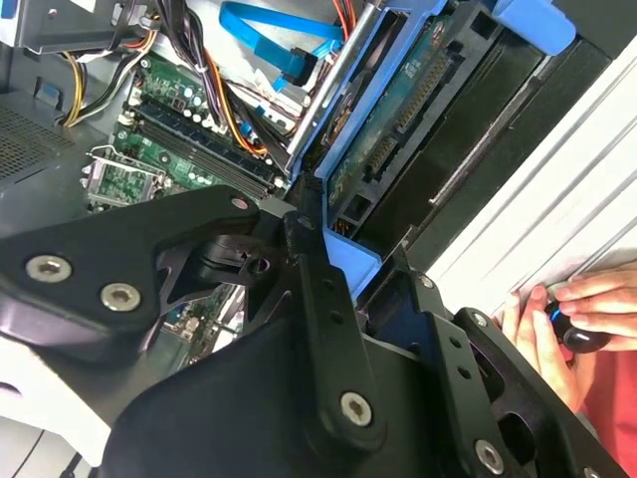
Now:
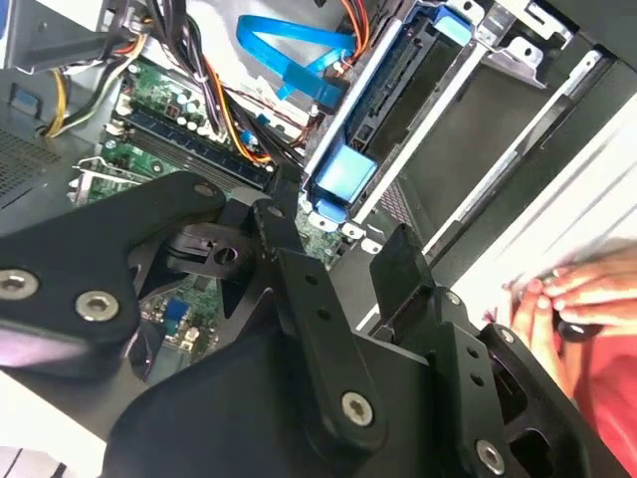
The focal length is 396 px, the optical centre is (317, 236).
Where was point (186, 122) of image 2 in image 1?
[191, 115]
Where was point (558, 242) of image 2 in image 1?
[564, 248]
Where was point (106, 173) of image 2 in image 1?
[117, 162]
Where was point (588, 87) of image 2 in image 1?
[555, 66]
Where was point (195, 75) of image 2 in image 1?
[196, 66]
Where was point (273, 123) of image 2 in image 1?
[269, 115]
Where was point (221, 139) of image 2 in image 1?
[222, 131]
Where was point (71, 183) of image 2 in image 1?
[84, 169]
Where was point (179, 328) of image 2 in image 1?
[181, 317]
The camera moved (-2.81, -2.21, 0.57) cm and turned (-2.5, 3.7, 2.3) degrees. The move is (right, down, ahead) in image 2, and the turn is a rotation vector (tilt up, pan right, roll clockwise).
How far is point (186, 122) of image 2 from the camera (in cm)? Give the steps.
Match in image 1: (191, 115)
Lens distortion: small
Corrected for the turn = (191, 115) rotated by (2.5, -3.7, -2.3) degrees = (155, 99)
Parallax in x = 155 - 186 = -31 px
Pixels from centre = 155 - 317 = -162 px
Depth = (focal length · move right - pixels from centre · move ahead) / parallax = (396 · (-2.81) - (-162) · 0.57) / (-31) = (-1112.76 - (-92.34)) / (-31) = -1020.42 / (-31) = 32.9 cm
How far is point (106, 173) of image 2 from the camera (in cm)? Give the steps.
Match in image 1: (117, 162)
Lens distortion: small
Corrected for the turn = (117, 162) rotated by (2.5, -3.7, -2.3) degrees = (78, 150)
Parallax in x = 78 - 106 = -28 px
Pixels from centre = 78 - 317 = -239 px
Depth = (focal length · move right - pixels from centre · move ahead) / parallax = (396 · (-2.81) - (-239) · 0.57) / (-28) = (-1112.76 - (-136.23)) / (-28) = -976.53 / (-28) = 34.9 cm
